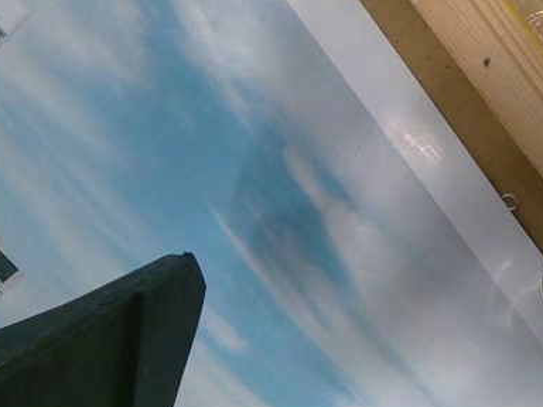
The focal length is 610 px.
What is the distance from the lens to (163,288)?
13.5 cm

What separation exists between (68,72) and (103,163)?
0.026m

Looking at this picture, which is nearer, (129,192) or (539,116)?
(539,116)

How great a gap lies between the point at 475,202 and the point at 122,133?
98mm

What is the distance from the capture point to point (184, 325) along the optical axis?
0.148 metres

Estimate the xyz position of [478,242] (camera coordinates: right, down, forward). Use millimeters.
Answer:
(52, 10, 149)

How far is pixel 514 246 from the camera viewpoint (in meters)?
0.146

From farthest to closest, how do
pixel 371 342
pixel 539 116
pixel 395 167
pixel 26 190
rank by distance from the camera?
pixel 26 190 → pixel 371 342 → pixel 395 167 → pixel 539 116

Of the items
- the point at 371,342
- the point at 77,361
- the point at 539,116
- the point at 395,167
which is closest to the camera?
the point at 77,361

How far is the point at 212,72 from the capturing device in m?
0.160

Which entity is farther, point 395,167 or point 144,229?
point 144,229

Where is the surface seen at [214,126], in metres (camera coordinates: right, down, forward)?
(-0.014, -0.020, 0.166)

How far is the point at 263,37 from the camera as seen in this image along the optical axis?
0.151 m

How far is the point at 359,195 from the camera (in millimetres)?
158

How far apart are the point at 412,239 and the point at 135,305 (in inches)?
2.78

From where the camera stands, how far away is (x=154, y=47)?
0.538ft

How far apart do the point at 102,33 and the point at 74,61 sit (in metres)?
0.012

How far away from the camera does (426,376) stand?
0.561ft

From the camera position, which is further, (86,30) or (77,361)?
(86,30)

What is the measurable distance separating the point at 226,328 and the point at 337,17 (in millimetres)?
99

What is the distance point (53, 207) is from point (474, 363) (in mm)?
131

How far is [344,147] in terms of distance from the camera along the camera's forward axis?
15.4cm

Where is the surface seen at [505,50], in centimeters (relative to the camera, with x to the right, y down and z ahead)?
(5.1, -3.4, 12.6)
